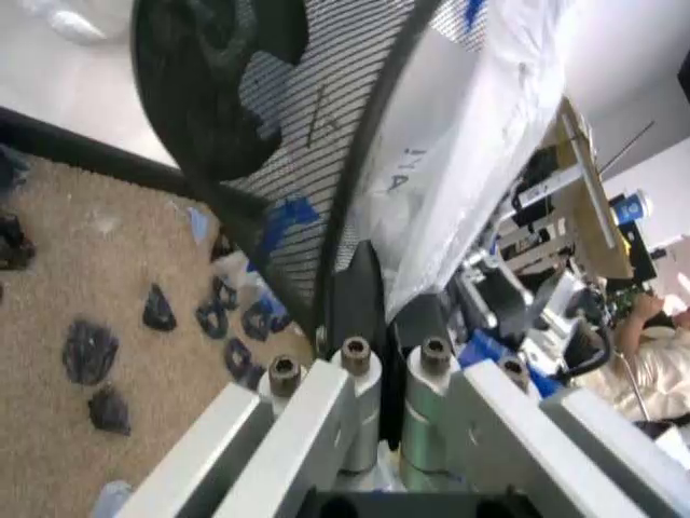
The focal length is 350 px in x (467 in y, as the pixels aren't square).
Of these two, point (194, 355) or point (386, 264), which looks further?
point (194, 355)

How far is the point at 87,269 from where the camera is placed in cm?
44.9

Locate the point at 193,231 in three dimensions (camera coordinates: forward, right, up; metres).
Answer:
(0.609, -0.262, 0.039)

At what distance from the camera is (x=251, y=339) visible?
65.0 centimetres

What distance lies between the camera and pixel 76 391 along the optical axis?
403 mm

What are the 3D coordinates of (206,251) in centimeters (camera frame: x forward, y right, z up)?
(62.3, -24.5, 1.2)

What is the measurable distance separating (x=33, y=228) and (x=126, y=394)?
185mm

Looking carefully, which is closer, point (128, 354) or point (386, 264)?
point (386, 264)

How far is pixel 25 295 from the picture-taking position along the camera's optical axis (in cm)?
38.9

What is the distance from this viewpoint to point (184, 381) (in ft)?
1.706

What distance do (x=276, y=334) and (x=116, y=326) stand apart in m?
0.292

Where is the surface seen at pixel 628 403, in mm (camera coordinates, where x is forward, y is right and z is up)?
(1466, 1203, -450)

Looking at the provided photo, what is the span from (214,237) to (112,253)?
0.602 ft

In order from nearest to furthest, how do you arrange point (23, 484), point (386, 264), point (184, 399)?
point (386, 264)
point (23, 484)
point (184, 399)

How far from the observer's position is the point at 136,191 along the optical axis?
21.17 inches

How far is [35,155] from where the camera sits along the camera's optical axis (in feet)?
1.420

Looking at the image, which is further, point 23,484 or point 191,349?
point 191,349

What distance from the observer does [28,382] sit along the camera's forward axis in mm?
372

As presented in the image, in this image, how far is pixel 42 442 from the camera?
0.368 m

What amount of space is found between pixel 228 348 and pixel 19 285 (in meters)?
0.287

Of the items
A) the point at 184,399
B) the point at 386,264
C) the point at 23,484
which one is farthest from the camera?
the point at 184,399

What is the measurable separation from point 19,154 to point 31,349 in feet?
0.590

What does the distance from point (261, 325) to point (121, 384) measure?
0.868ft
